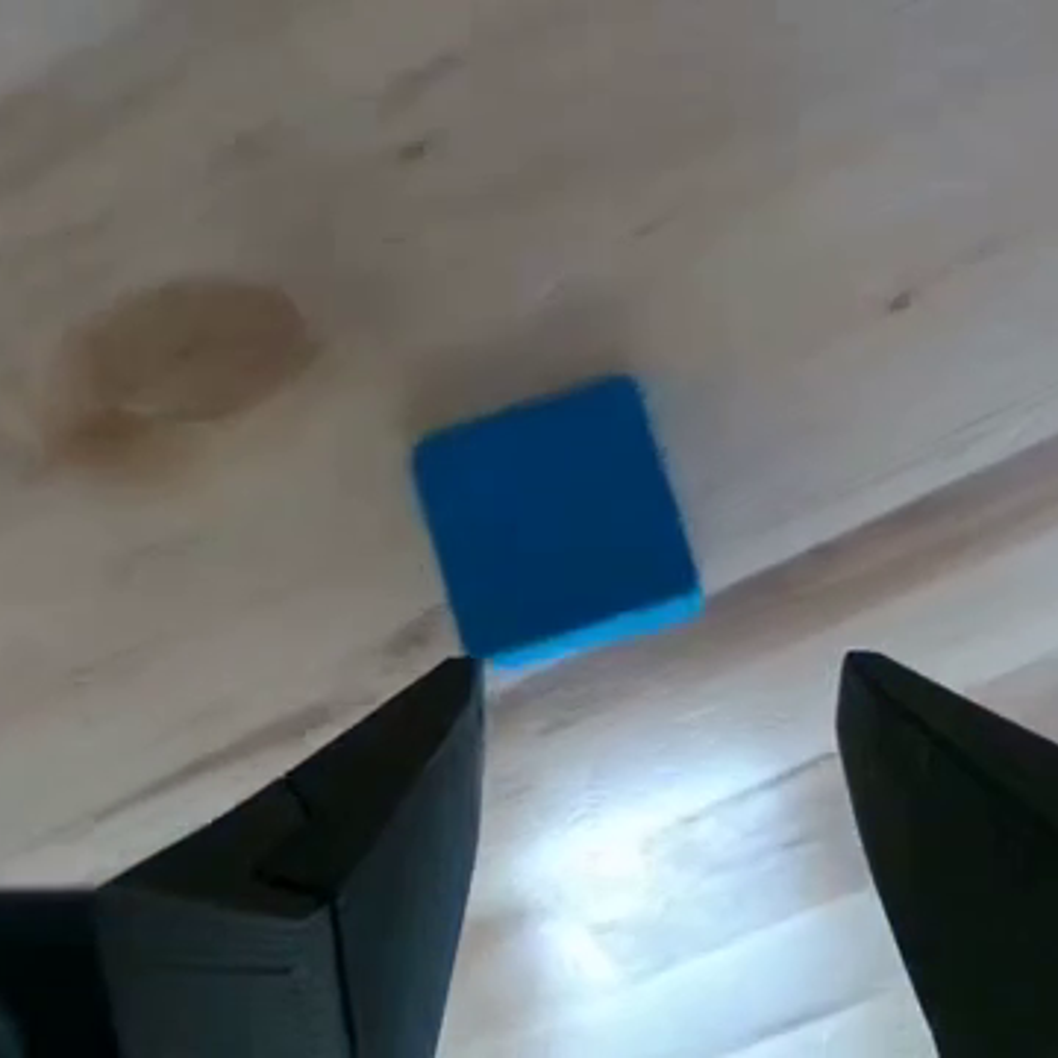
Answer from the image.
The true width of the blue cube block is 2.9 cm.
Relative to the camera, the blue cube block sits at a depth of 11.5 cm.
